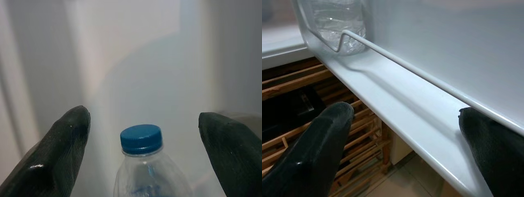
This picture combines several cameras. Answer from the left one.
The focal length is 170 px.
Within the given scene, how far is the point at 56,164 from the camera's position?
0.060m

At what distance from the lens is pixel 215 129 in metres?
0.081

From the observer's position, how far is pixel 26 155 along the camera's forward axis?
63 mm

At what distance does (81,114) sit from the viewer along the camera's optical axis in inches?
3.42

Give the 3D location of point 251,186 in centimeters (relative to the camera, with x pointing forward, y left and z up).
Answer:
(5.9, -4.2, -3.1)

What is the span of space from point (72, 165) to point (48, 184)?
14 millimetres

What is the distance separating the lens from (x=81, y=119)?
0.084 meters

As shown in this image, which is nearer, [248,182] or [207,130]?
[248,182]

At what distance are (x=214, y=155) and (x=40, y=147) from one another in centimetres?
7.9

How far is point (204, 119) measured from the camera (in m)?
0.095

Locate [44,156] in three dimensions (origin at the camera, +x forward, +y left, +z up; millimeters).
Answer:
(59, 30, -20)

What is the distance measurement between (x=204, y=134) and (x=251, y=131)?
28 millimetres

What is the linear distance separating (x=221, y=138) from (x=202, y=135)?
0.022 m

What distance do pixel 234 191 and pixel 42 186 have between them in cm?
7.4

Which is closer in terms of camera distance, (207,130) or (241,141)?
(241,141)

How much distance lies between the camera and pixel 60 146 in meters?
0.063

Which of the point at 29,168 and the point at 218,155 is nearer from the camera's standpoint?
the point at 29,168

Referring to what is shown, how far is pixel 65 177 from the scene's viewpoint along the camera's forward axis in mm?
67

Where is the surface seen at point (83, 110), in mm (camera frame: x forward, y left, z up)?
(95, 27, -7)

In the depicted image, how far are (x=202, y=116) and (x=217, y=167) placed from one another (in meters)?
0.030

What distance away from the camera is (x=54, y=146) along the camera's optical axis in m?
0.063
